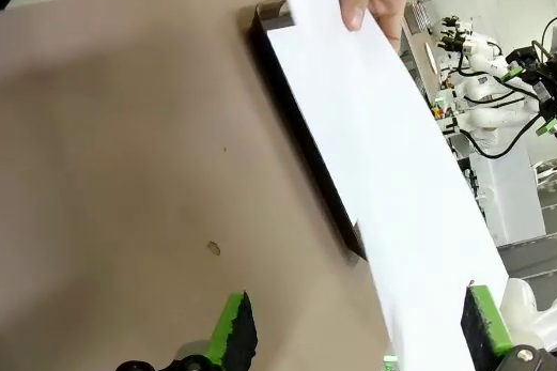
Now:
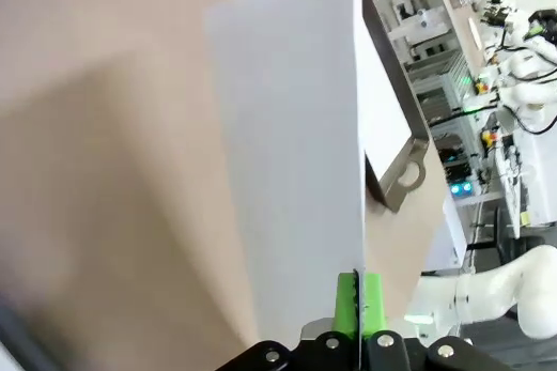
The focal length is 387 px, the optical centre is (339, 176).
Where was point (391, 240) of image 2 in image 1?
[365, 287]
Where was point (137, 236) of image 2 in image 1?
[112, 327]
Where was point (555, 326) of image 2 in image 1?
hidden
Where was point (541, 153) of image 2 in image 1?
[498, 176]
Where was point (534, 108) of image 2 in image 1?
[487, 130]
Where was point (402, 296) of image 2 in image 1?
[377, 343]
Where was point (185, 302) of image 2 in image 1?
out of view
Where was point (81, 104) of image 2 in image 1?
[38, 177]
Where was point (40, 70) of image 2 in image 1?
out of view
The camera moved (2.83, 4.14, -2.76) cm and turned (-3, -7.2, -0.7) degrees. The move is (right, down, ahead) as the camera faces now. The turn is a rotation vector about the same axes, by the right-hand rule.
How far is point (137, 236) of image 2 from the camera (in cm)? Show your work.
Same point in image 1: (112, 327)
Lens distortion: too large to triangulate
Depth by eye ≈ 26.0 cm
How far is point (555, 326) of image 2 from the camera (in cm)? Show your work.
Same point in image 1: hidden, so can't triangulate
Depth by eye ≈ 65.6 cm
